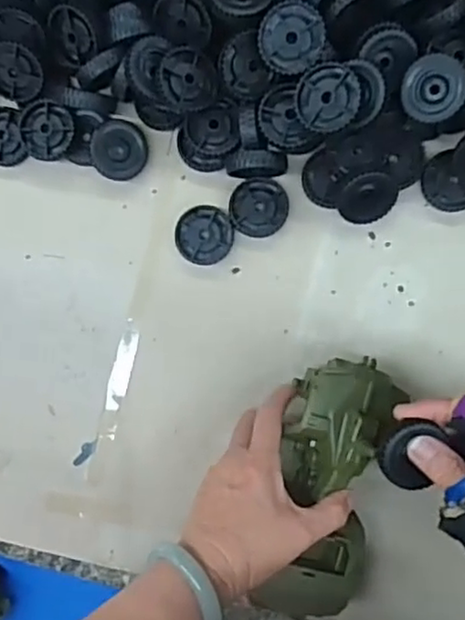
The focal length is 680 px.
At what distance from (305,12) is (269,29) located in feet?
0.082

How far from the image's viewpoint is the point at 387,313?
1.709 ft

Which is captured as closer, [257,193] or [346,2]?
[346,2]

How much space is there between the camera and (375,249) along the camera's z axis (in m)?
0.522

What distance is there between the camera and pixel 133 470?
0.527 m

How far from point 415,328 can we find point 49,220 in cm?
29.7

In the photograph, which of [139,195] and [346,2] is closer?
[346,2]

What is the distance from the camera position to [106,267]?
0.535 metres

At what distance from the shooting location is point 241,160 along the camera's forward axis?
0.499 meters

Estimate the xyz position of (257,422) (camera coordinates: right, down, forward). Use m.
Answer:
(0.017, 0.079, 0.468)

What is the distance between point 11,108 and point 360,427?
1.190 ft

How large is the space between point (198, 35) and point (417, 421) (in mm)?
309

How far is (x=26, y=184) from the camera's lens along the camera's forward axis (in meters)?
0.537

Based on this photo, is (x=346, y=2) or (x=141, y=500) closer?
(x=346, y=2)

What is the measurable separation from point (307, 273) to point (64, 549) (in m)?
0.291

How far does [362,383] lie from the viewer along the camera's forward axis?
0.455 metres

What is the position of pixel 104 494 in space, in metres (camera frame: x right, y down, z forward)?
(-0.102, 0.148, 0.528)

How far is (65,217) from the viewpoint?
1.765 feet

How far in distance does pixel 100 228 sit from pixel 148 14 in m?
0.159

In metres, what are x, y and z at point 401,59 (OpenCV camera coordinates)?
(0.116, -0.172, 0.488)

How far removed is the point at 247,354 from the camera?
20.69 inches
